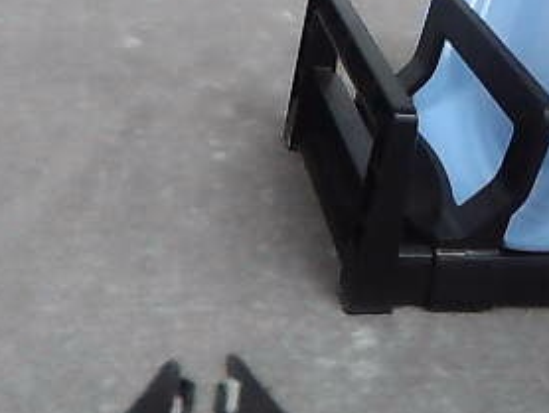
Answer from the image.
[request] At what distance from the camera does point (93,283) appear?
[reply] 31.3 centimeters
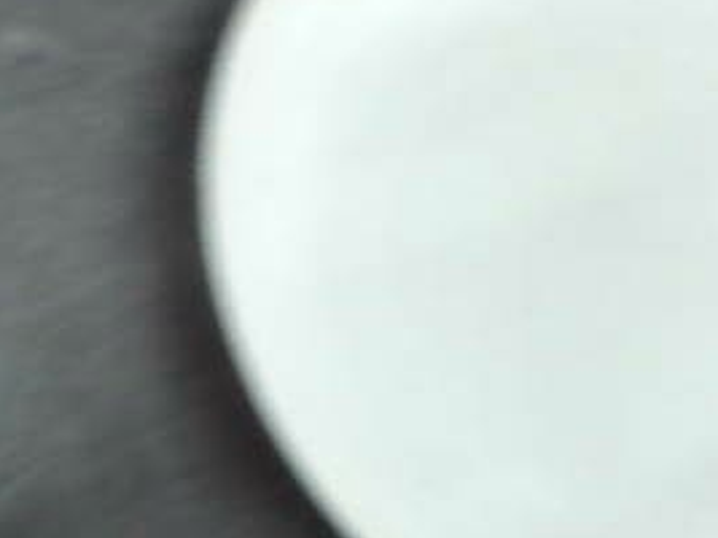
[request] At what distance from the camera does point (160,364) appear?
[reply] 24.3 centimeters
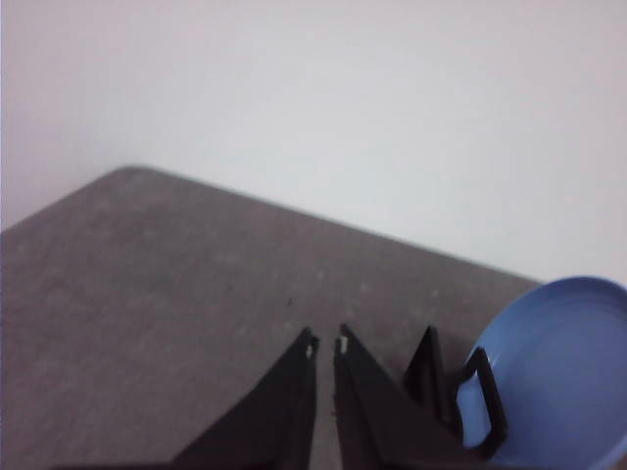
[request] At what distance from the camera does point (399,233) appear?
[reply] 80.6 centimeters
